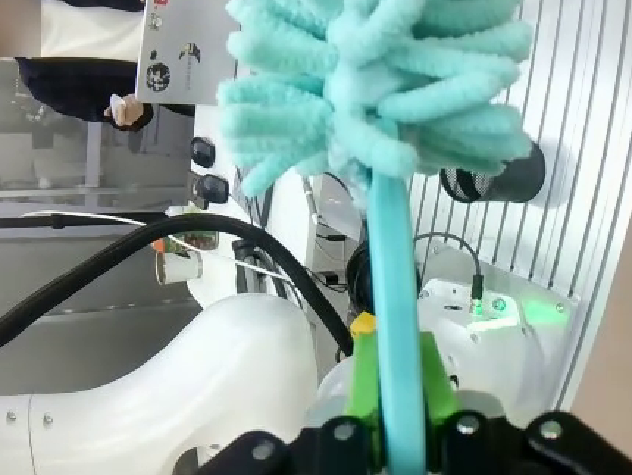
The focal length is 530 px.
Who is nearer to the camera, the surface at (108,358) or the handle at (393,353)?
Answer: The handle at (393,353)
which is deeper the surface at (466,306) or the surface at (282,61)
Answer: The surface at (466,306)
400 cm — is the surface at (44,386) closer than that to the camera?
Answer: Yes
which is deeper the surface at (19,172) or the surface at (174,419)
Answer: The surface at (19,172)
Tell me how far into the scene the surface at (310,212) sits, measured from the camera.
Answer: 78.2 cm
